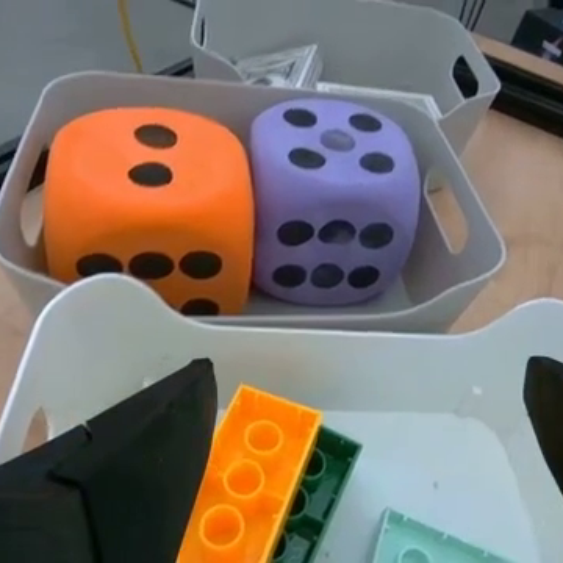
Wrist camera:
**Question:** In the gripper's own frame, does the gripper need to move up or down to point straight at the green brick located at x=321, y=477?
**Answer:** down

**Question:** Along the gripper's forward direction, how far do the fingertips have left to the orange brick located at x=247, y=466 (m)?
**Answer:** 0.034 meters

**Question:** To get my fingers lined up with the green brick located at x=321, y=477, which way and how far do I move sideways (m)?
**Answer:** 0.010 meters left

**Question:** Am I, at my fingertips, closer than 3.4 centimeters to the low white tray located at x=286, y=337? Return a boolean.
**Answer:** false

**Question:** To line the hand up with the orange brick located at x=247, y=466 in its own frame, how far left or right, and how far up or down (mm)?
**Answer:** 33 millimeters left, then 53 millimeters down

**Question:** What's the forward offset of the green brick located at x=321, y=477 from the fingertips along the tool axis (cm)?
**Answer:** 5.5 centimeters

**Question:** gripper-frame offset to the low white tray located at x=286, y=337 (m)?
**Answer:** 0.023 meters left, then 0.028 meters down, then 0.077 meters forward

